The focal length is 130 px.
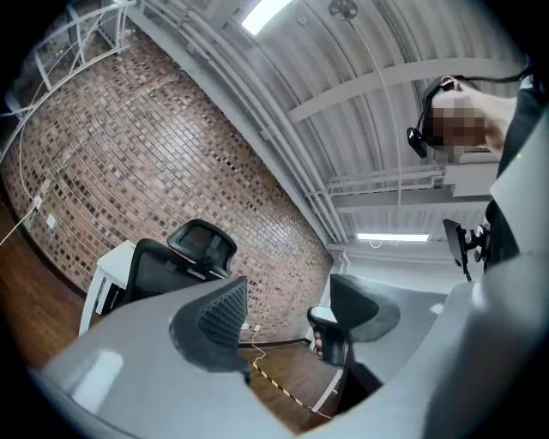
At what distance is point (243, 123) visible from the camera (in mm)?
1864

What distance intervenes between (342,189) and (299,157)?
1.16 metres

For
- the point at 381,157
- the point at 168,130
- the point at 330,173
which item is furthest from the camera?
the point at 330,173

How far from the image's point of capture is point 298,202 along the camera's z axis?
2727mm

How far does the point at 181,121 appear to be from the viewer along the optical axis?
51.30 inches

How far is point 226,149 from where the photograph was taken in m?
1.79

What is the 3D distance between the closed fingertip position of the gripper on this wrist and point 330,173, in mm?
2825

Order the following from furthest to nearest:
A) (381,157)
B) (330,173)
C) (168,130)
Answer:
(330,173) → (381,157) → (168,130)

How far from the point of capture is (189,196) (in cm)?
143.4

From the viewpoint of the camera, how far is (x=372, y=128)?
4.702ft

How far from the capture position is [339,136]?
1808 millimetres

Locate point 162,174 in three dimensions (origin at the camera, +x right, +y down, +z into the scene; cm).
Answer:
(-136.9, -50.5, 120.4)

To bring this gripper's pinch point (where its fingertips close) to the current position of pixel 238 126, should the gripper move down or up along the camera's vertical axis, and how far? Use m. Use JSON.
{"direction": "up", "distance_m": 1.536}

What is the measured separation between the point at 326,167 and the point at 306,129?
0.88 m

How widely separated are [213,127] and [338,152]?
6.974 feet

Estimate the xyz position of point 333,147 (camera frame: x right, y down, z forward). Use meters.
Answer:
(0.981, -1.230, 2.017)

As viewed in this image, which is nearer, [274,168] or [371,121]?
[371,121]

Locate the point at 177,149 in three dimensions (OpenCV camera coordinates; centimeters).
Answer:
(-127.8, -86.5, 131.2)

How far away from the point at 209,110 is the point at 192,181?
1.25 m

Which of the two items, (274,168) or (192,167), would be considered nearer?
(192,167)

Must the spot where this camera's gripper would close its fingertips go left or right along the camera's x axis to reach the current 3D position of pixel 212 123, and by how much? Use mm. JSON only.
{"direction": "left", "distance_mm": 1013}

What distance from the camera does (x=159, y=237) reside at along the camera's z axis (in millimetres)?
1164

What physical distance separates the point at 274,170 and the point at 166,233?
1.93 meters

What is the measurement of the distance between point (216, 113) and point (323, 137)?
1.84 metres

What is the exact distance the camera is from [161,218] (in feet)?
3.94

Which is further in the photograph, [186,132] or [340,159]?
[340,159]

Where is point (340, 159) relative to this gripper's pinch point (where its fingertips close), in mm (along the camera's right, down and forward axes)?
(1157, -1115, 2015)
